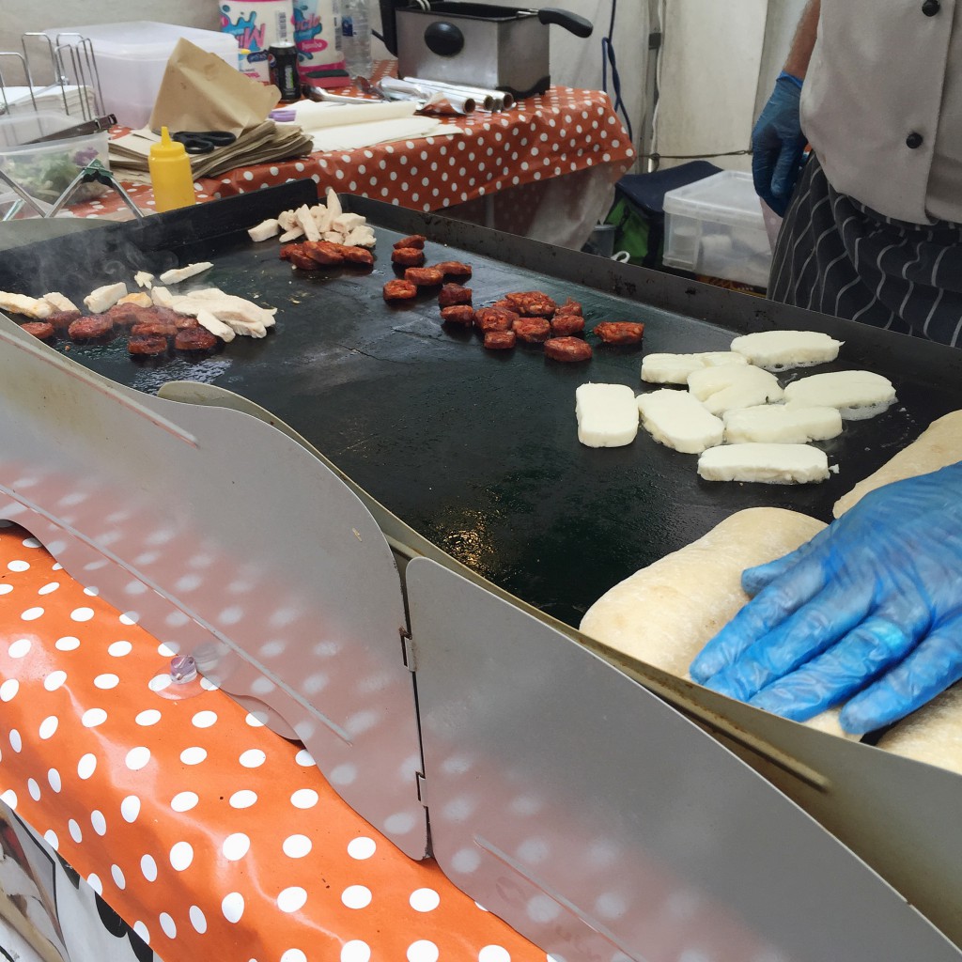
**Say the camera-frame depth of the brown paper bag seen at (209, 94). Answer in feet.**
6.4 feet.

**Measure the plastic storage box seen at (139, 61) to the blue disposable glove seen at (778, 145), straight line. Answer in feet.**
3.2 feet.

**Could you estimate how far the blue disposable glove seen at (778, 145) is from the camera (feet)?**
5.9 feet.

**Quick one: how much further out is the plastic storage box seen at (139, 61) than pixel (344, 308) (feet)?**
1.7 feet.

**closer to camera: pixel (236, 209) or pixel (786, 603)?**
Pixel (786, 603).

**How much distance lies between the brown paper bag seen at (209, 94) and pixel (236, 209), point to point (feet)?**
1.0 feet.

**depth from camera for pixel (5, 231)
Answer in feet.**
5.2 feet.

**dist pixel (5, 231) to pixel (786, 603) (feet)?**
3.3 feet.

